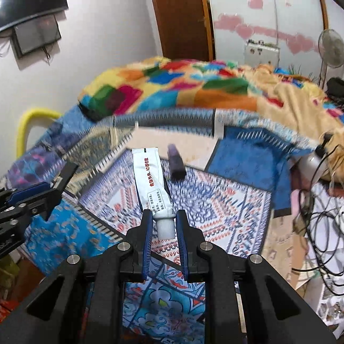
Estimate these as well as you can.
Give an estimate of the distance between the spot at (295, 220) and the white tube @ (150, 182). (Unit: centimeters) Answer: 32.0
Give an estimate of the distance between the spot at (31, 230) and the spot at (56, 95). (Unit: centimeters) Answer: 119.3
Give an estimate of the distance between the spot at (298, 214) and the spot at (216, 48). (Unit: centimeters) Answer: 190.8
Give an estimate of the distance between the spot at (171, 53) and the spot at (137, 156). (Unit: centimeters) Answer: 278.1
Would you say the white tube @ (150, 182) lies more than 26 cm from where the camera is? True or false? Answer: False.
